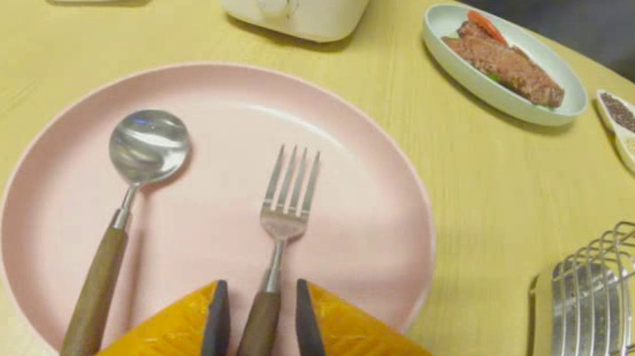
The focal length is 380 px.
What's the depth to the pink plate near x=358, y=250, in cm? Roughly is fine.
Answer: 19 centimetres from the camera.
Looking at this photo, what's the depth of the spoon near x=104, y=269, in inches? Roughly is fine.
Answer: Close to 5 inches.
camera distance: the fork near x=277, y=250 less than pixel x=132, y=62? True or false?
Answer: True.
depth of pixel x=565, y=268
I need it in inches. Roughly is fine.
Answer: The depth is 7 inches.
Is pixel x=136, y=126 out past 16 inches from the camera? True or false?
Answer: False.
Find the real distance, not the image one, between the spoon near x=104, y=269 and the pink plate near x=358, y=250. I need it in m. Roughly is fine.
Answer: Best guess: 0.12 metres.
